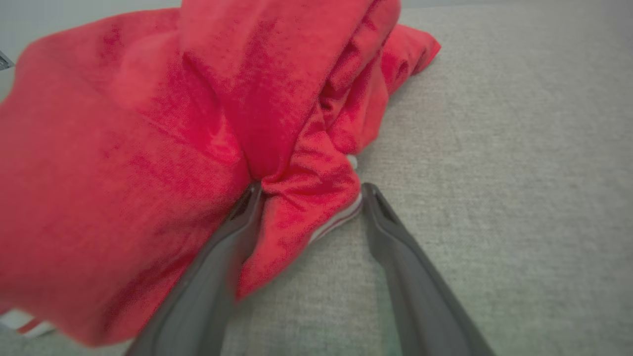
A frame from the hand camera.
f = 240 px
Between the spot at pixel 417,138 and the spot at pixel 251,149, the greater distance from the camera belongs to the spot at pixel 417,138.
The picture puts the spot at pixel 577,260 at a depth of 83 mm.
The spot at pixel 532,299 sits 79 mm from the camera.
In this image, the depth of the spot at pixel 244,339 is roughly 84 mm.
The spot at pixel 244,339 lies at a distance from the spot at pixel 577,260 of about 124 mm.
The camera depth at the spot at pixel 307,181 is 92 mm.
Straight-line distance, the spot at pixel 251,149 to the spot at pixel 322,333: 72 mm.
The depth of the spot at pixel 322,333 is 82 mm.
